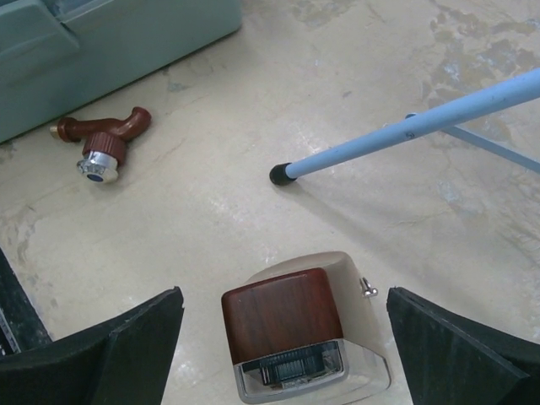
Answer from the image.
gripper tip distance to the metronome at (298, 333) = 3.1 cm
